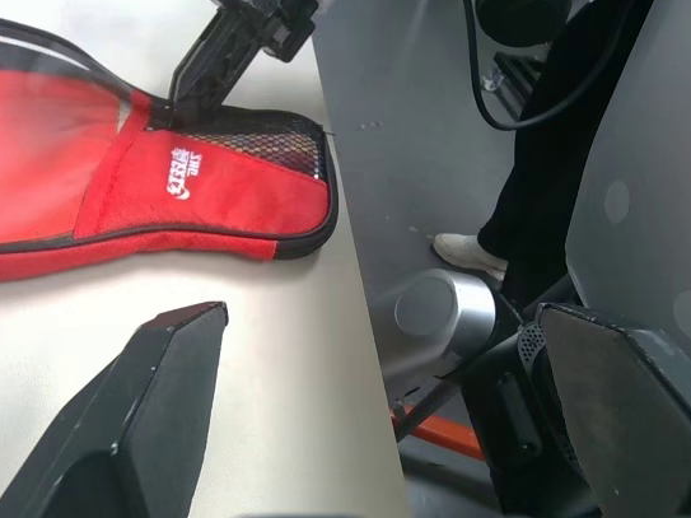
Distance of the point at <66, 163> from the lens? Roughly 237 mm.
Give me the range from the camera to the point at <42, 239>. 206 mm.
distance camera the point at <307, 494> Roughly 189 mm from the viewpoint.
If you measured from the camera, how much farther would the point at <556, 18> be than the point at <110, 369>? Roughly 207 mm.
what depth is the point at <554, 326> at The point at <554, 326> sits about 101 mm away.
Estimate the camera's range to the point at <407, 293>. About 398 mm from the camera.
